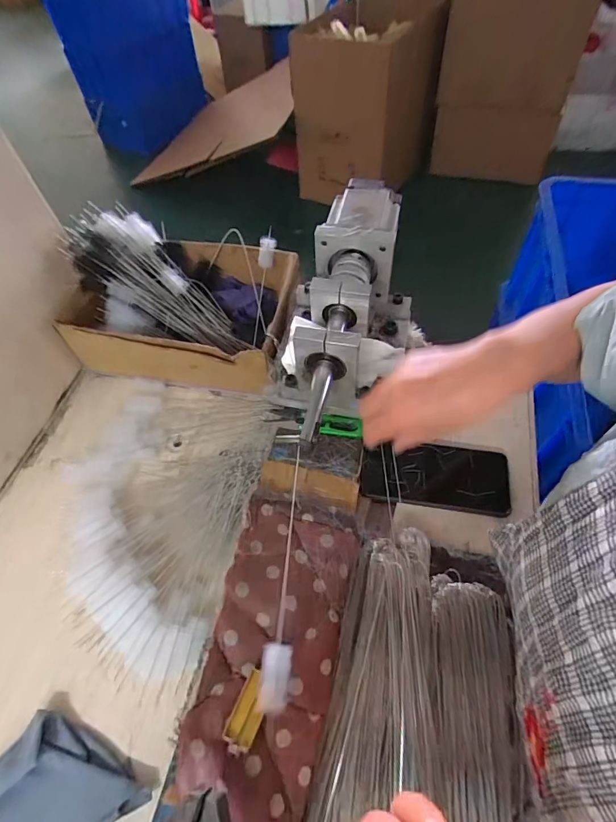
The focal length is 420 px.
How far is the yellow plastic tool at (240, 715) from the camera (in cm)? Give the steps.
Edge pixels: (261, 671), (228, 745)
Physical span parallel to the image plane ≈ 6.3 cm
Span in pixels = sqrt((261 - 228)^2 + (745 - 671)^2) = 81 px
Distance = focal length * physical span / span in pixels = 420 * 6.3 / 81 = 32.7 cm
